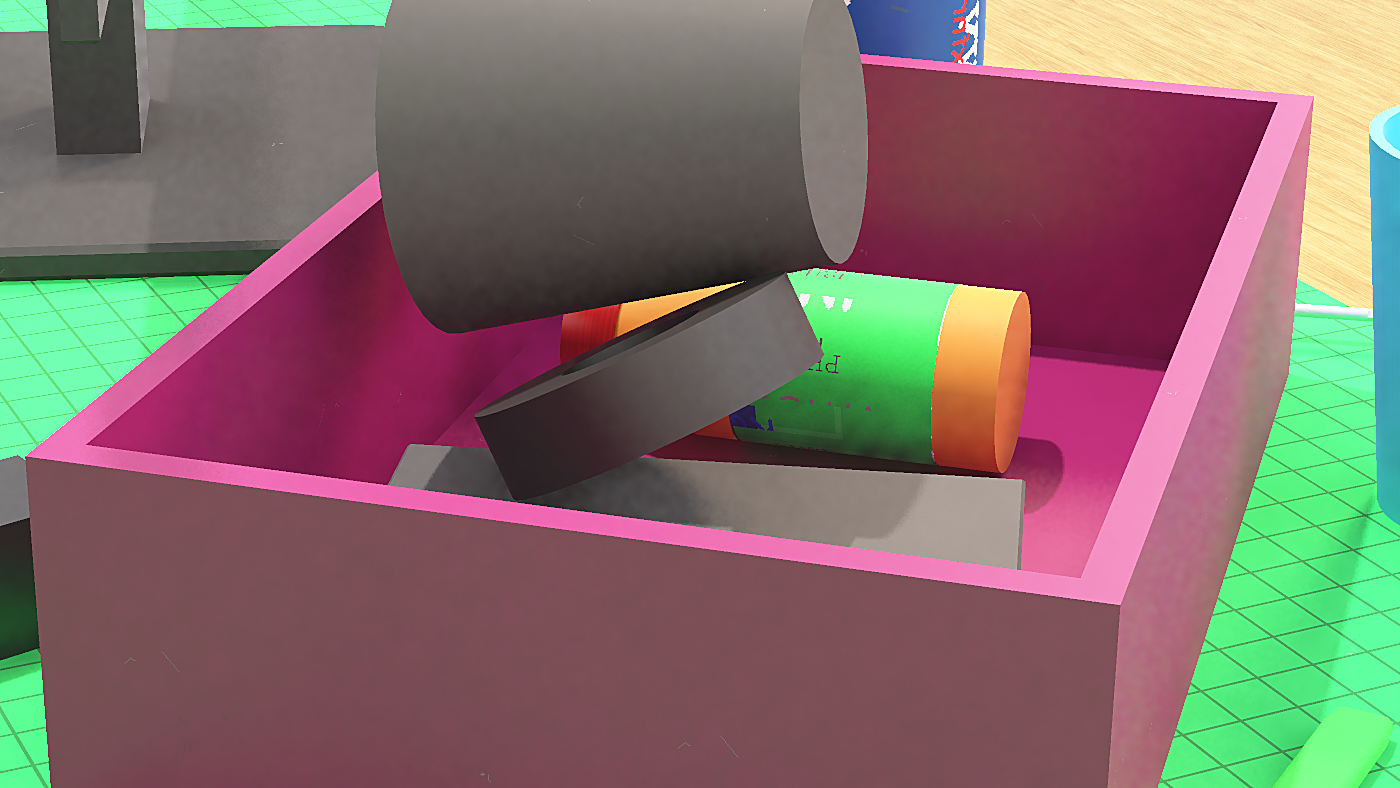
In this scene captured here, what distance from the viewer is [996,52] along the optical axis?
4366 mm

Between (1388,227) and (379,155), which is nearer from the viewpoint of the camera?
(379,155)

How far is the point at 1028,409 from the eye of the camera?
0.782m

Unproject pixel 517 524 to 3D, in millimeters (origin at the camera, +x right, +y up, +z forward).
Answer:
(-32, -23, 546)

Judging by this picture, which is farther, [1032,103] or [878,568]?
[1032,103]

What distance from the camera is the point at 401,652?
0.562m

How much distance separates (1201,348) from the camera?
62.6 cm

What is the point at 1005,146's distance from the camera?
804mm

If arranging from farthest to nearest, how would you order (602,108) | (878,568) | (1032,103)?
(1032,103), (602,108), (878,568)

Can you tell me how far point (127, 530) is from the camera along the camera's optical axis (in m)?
0.569

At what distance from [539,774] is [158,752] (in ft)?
0.248

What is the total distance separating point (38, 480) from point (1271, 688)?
0.842ft

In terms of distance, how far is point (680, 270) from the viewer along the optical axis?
66.4cm

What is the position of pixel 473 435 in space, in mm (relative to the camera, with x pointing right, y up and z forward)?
(-55, -10, 763)

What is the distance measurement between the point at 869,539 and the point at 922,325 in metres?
0.094

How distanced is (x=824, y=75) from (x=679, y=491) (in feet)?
0.306

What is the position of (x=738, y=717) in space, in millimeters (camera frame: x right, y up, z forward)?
(7, -56, 547)

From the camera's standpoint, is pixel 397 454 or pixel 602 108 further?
pixel 397 454

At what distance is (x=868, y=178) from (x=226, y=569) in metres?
0.296

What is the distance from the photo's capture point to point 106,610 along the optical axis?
57.7 centimetres

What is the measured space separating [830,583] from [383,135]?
0.569ft

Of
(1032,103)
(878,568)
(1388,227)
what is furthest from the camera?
(1032,103)

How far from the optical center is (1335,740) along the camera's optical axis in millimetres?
621
